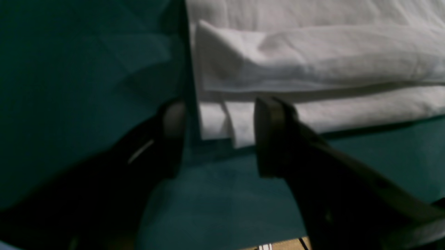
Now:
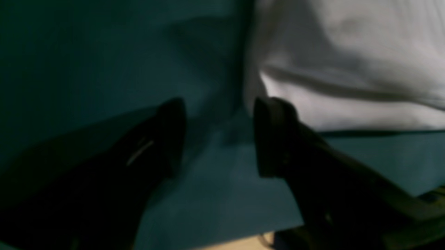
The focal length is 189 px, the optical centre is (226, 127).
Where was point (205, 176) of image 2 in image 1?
[180, 195]
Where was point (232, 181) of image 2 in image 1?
[206, 197]
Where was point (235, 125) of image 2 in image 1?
[200, 147]
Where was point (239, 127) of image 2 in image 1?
[204, 147]
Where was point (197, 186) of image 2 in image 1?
[174, 204]
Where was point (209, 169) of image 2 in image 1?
[183, 188]
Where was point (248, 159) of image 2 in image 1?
[218, 176]
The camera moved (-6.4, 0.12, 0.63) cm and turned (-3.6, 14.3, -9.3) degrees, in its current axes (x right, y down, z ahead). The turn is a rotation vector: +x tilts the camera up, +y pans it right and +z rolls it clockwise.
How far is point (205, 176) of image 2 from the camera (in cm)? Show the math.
In image 1: (180, 195)
Lens distortion: small
With the camera's turn undone = (180, 195) rotated by (3.6, -14.3, 9.3) degrees = (116, 175)
Shift in x = 116 - 205 = -89 px
Pixels from centre = 116 - 226 = -110 px
Depth = (focal length · move right - pixels from centre · move ahead) / shift = (189 · (-6.4) - (-110) · 0.63) / (-89) = (-1209.6 - (-69.3)) / (-89) = -1140.3 / (-89) = 12.8 cm
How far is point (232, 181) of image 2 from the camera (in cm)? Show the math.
In image 1: (206, 197)
Lens distortion: small
With the camera's turn undone = (206, 197) rotated by (3.6, -14.3, 9.3) degrees = (146, 180)
Shift in x = 146 - 232 = -86 px
Pixels from centre = 146 - 226 = -80 px
Depth = (focal length · move right - pixels from centre · move ahead) / shift = (189 · (-6.4) - (-80) · 0.63) / (-86) = (-1209.6 - (-50.4)) / (-86) = -1159.2 / (-86) = 13.5 cm
